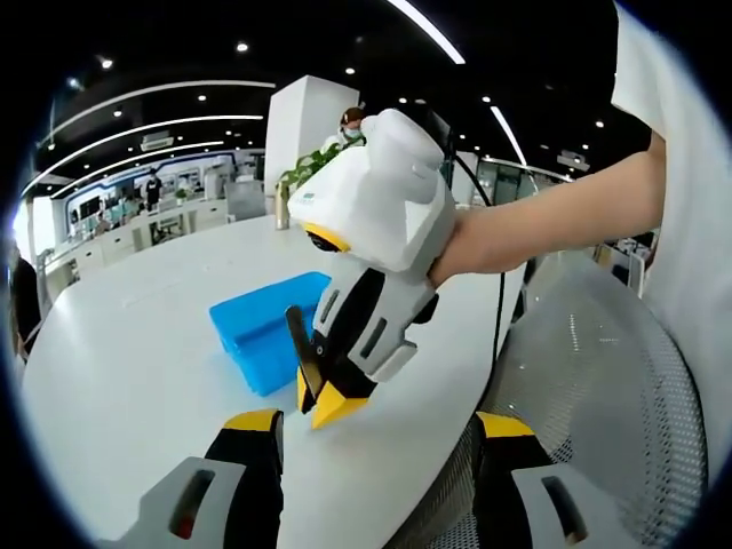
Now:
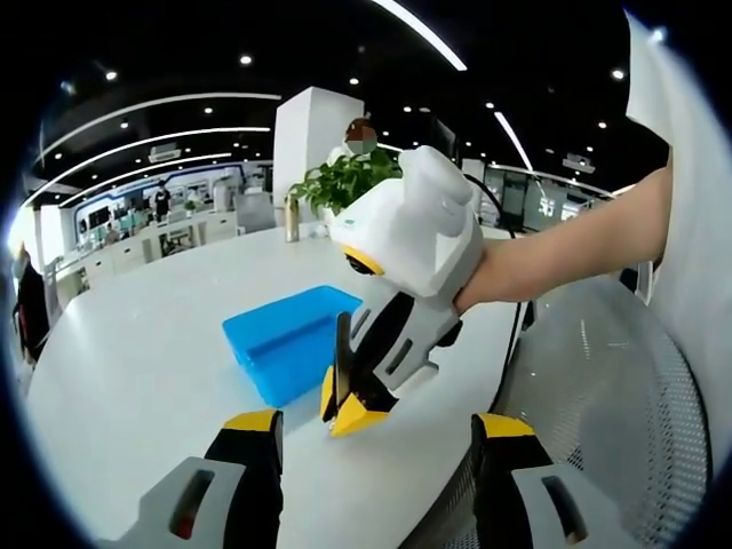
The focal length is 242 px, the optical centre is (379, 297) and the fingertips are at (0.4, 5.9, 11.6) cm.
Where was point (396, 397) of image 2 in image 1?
[374, 381]
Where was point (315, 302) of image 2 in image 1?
[304, 288]
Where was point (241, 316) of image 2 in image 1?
[228, 302]
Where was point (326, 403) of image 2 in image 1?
[303, 395]
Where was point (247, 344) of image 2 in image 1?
[234, 331]
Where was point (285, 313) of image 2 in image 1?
[273, 300]
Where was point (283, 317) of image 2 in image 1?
[270, 303]
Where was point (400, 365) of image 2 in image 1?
[376, 346]
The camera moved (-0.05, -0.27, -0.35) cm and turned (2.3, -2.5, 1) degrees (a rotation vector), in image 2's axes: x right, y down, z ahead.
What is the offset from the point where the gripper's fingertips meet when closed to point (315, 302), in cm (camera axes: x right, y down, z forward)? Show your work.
In image 1: (304, 288)
Lens distortion: small
Without the rotation = (304, 288) rotated by (-2.3, 2.5, -1) degrees = (315, 299)
Shift in y = 299 - 302 = -3 px, too small to triangulate
Depth ≈ 34.3 cm
Right of the camera ≈ -9.4 cm
Down from the camera ≈ 0.8 cm
From the fingertips = (right, down, depth) - fingertips = (-9.4, 0.8, 34.3) - (0.4, 5.9, 11.6) = (-9.8, -5.1, 22.7) cm
Would closing now pinch that exact spot? no
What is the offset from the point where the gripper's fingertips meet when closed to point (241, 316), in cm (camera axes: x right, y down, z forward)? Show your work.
In image 1: (228, 302)
Lens distortion: too large to triangulate
Depth ≈ 26.1 cm
Right of the camera ≈ -16.9 cm
Down from the camera ≈ 2.3 cm
From the fingertips = (right, down, depth) - fingertips = (-16.9, 2.3, 26.1) - (0.4, 5.9, 11.6) = (-17.3, -3.6, 14.5) cm
Would closing now pinch that exact spot? no
